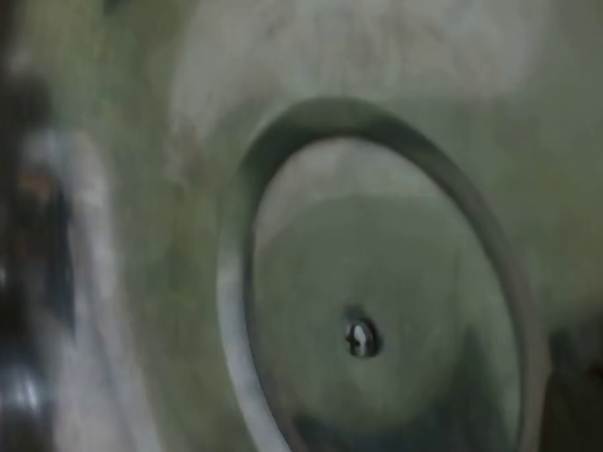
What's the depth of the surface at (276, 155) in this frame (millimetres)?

approx. 186mm

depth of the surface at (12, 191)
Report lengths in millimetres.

approx. 220mm

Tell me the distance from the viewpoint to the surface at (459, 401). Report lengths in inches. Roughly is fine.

approx. 6in

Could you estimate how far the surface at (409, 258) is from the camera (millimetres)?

approx. 166mm

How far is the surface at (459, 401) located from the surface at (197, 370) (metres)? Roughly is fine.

approx. 0.08m

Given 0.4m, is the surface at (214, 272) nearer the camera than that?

yes

